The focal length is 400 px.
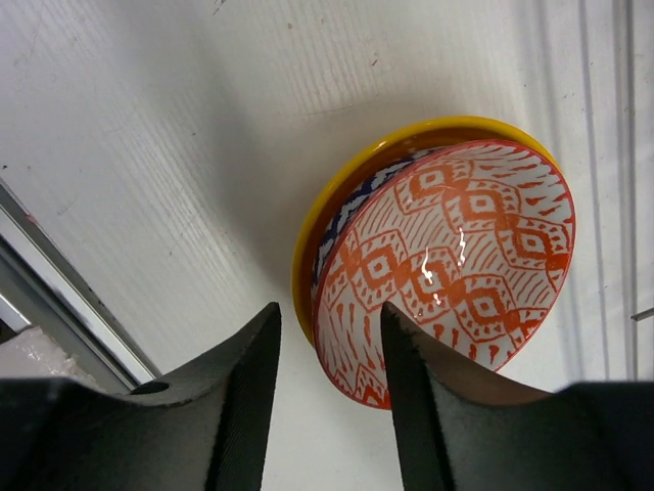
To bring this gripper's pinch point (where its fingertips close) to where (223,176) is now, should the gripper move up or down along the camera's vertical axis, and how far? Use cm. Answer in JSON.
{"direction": "up", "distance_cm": 5.2}

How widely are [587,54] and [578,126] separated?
35 millimetres

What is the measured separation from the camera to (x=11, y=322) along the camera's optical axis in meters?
0.182

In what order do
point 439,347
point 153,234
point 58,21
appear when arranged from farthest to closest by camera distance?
1. point 153,234
2. point 58,21
3. point 439,347

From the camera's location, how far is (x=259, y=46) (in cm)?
16.3

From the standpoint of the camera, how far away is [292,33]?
0.164 metres

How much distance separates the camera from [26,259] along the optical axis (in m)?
0.178

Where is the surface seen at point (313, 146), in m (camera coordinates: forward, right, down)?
(0.185, -0.010, -0.048)

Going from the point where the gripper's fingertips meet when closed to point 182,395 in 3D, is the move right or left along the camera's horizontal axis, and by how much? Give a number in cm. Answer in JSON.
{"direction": "left", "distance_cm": 2.4}

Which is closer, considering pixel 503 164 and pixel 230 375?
pixel 230 375

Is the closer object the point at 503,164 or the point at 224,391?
the point at 224,391

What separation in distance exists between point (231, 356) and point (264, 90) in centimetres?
12.2

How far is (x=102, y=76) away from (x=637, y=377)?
0.408 meters

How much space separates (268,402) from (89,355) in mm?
136

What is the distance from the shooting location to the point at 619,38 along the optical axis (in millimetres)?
195

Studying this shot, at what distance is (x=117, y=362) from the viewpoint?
0.690ft

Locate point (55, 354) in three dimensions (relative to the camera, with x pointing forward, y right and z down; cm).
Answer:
(19.3, -13.6, 5.0)

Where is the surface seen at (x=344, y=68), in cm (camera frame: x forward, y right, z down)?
(17.4, 0.4, -8.0)

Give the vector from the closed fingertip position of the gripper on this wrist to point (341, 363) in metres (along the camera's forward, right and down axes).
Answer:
(0.013, 0.004, 0.027)

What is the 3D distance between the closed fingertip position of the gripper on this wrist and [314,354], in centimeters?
9.5

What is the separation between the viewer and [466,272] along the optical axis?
7.76 inches

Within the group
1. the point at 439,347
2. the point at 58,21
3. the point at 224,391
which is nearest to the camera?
the point at 224,391

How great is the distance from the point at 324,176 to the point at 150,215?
0.267ft

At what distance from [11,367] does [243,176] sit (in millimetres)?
143

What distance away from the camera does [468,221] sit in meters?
0.190

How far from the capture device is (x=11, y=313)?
0.594ft

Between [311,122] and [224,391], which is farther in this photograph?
[311,122]
